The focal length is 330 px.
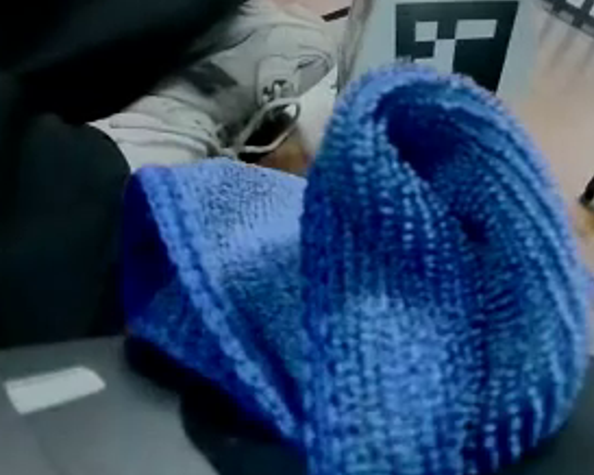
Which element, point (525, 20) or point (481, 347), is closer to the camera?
point (481, 347)

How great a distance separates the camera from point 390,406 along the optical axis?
5.7 cm

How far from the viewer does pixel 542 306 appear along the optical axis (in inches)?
1.96

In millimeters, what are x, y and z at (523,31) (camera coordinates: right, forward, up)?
(87, 90, 79)

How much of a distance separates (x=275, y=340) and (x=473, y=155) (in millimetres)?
52

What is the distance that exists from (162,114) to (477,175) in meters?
0.180

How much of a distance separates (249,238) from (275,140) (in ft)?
0.761

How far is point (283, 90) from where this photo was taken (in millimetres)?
244

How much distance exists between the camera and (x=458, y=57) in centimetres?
10.6

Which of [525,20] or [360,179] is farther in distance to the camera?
[525,20]

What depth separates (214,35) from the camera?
0.212 meters

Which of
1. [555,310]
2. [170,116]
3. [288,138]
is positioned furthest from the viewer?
[288,138]

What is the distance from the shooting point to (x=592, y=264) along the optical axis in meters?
0.241

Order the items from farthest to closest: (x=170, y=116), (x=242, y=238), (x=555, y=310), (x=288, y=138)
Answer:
(x=288, y=138)
(x=170, y=116)
(x=242, y=238)
(x=555, y=310)

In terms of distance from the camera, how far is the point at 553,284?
49mm

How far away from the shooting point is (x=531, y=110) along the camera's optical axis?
0.427 m

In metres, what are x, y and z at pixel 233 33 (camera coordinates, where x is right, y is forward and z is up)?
(-0.055, 0.216, 0.141)

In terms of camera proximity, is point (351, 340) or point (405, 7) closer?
point (351, 340)

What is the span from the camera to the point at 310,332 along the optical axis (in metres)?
0.064

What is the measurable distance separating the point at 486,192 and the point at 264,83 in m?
0.212

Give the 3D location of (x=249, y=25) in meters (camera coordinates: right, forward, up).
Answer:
(-0.046, 0.219, 0.152)

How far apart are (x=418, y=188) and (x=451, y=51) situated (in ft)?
0.287
